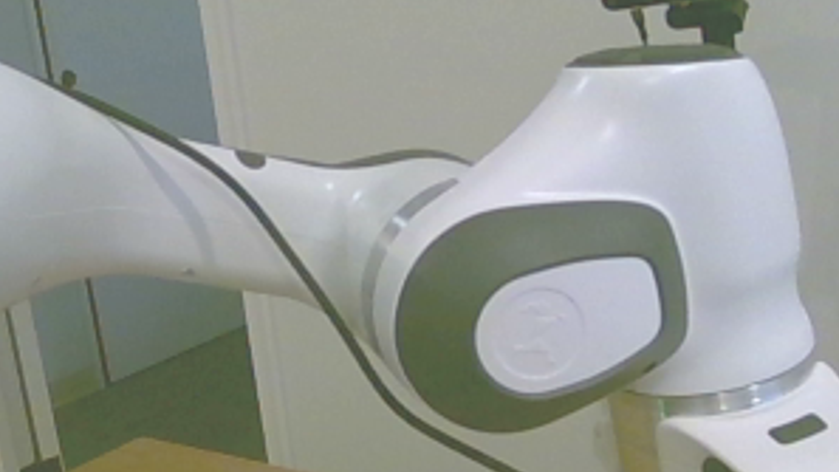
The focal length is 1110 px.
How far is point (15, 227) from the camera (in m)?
0.372
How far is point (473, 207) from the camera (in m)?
0.399
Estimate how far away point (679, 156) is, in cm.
40.2
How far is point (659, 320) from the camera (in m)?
0.398
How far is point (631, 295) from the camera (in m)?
0.392
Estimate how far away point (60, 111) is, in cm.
40.3
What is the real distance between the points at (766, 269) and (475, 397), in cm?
12.2
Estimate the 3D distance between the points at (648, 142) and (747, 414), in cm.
11.3
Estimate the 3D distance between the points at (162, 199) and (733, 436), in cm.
24.7
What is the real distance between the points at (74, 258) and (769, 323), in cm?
27.0
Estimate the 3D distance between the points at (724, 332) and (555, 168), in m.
0.093
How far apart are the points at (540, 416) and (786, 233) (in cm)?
11.8
